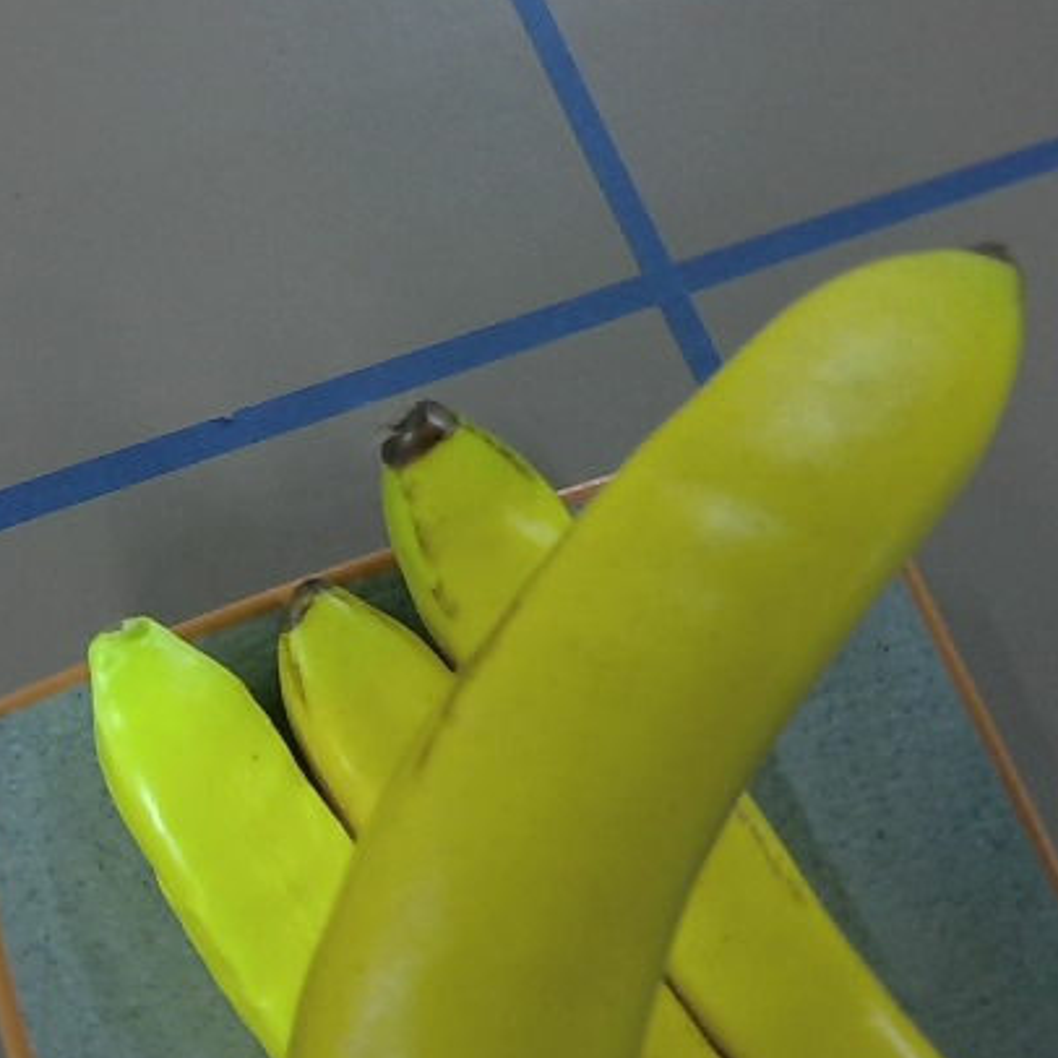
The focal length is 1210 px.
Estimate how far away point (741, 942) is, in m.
0.232
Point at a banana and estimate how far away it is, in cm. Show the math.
Position in the image: (491, 955)
Endpoints: (511, 610), (764, 751)
Span in the image = √((764 − 511)² + (751 − 610)²) = 290 px
Real span ≈ 2.9 cm
Distance from the camera = focal length × real span ÷ span in the image = 1210 × 2.9 ÷ 290 = 12.1 cm
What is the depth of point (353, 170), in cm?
34.7
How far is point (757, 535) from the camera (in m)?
0.123
